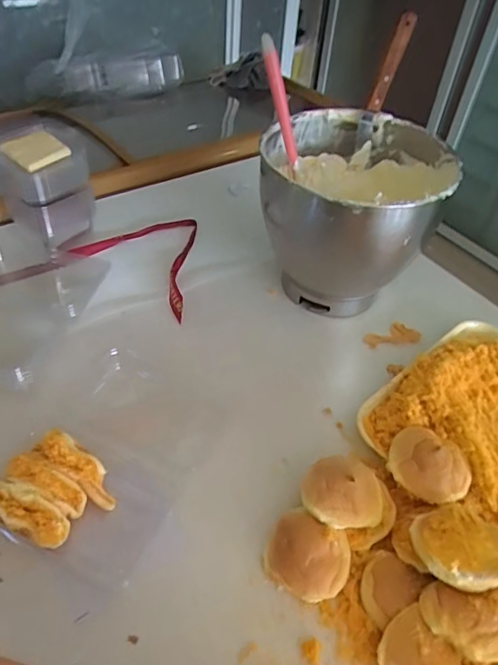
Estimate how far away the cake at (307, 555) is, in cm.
46.8
